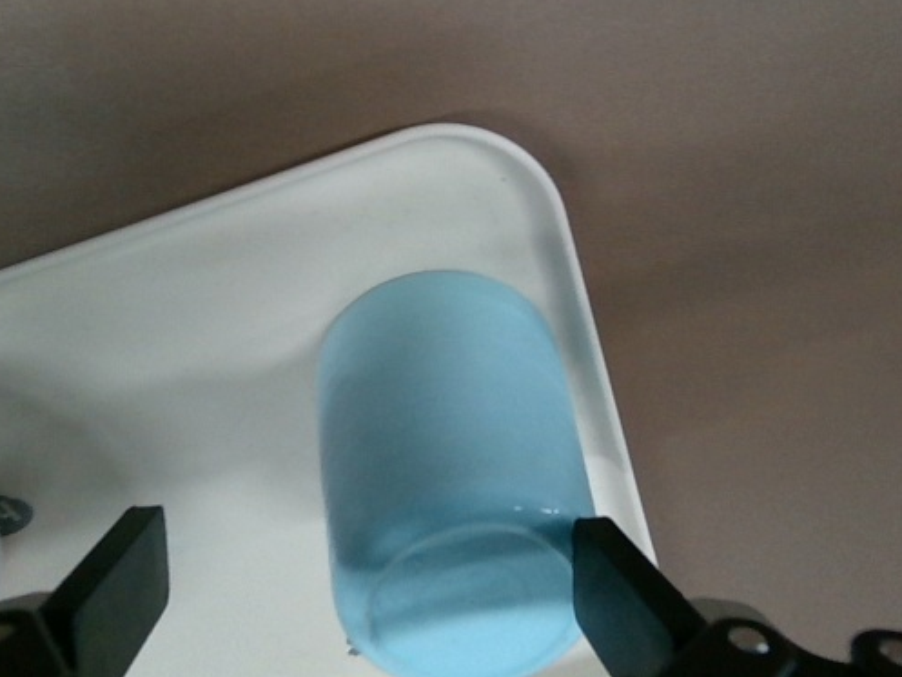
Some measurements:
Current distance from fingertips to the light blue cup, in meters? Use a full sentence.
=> The Euclidean distance from the gripper fingertips to the light blue cup is 0.034 m.
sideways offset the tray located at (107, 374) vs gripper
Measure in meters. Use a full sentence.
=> With respect to the gripper tips, the lateral displacement of the tray is 0.083 m left.
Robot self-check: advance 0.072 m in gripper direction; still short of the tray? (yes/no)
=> No
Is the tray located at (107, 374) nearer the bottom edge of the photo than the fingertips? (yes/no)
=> No.
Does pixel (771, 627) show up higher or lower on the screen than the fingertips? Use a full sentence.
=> In the shot, pixel (771, 627) appears lower than the fingertips.
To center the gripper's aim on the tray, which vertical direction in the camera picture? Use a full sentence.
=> In the camera picture, the vertical way to aim at the tray is up.
